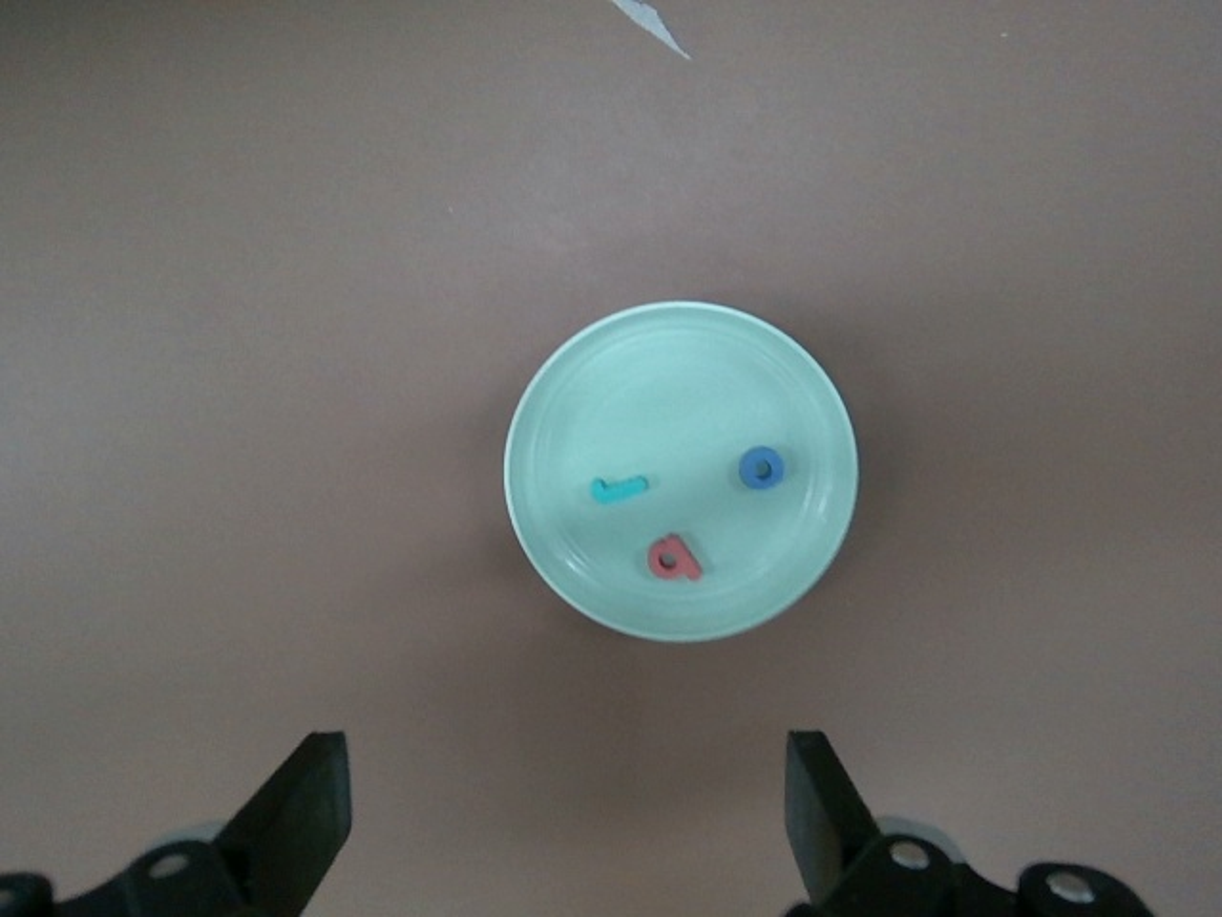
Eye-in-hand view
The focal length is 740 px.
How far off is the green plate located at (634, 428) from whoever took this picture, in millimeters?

429 millimeters

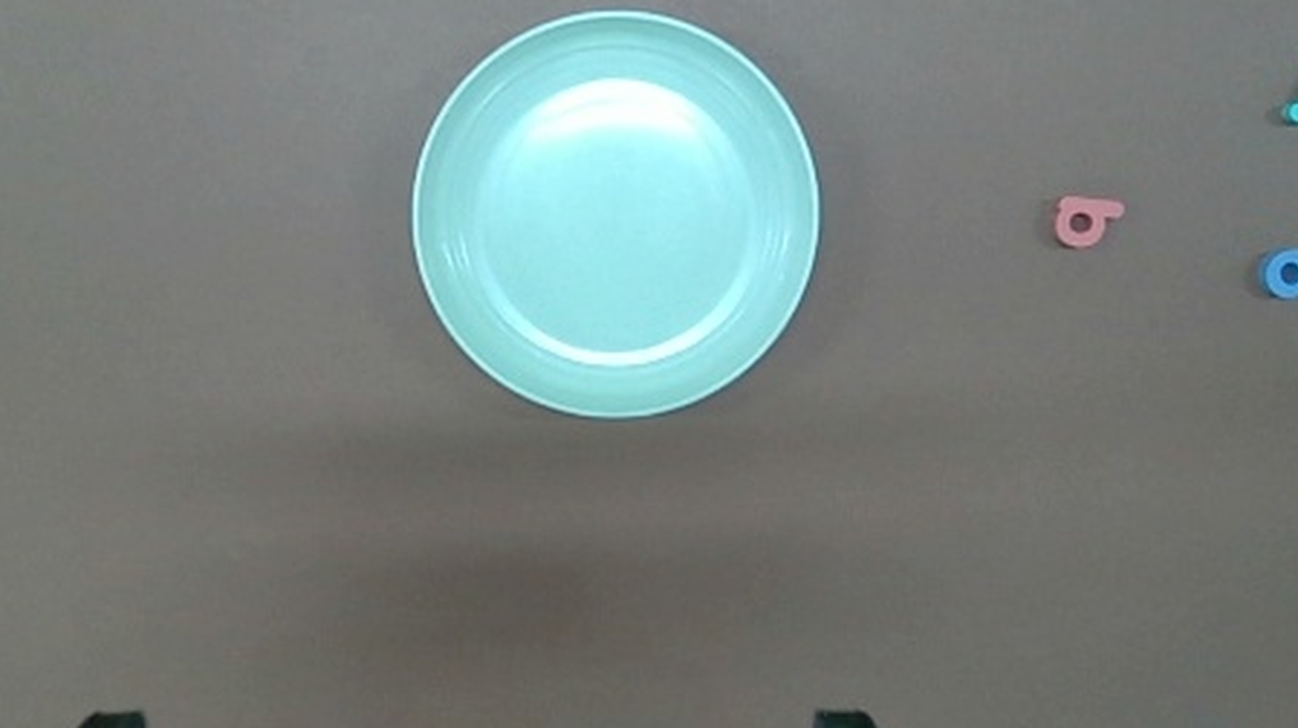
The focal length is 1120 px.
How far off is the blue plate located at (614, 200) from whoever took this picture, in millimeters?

565 millimeters

